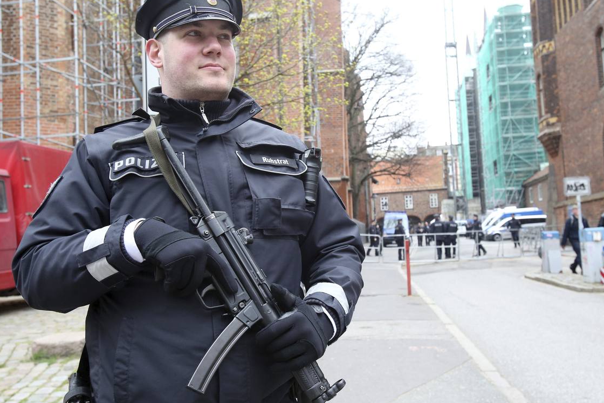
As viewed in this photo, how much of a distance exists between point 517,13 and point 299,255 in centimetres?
5326

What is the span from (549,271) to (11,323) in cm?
1288

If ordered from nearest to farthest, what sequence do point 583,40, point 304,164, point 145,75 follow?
1. point 304,164
2. point 145,75
3. point 583,40

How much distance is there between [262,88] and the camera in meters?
15.8

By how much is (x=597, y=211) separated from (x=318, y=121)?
1283 cm

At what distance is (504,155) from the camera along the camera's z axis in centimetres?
5453

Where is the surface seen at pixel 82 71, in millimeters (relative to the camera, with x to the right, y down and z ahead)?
(-6083, -3606, 16662)

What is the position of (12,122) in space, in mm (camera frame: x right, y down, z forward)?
(-7635, -2088, 15756)

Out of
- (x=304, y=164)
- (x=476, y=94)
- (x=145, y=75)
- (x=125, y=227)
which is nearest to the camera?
(x=125, y=227)

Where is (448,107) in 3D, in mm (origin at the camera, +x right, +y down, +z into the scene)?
(12200, -7872, 51099)

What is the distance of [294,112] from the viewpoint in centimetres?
2084

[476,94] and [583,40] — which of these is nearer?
[583,40]

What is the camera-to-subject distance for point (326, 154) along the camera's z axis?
34.0 m

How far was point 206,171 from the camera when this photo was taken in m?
1.90

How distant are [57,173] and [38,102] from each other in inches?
227

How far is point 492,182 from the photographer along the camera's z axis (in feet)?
210

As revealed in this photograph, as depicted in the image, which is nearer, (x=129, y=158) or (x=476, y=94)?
(x=129, y=158)

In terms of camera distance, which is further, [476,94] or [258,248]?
[476,94]

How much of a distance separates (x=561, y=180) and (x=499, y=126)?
2197 cm

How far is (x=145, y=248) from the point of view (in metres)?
1.64

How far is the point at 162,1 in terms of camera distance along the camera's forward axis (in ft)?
6.66

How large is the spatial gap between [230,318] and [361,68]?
38929 mm

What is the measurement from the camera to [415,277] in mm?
17422
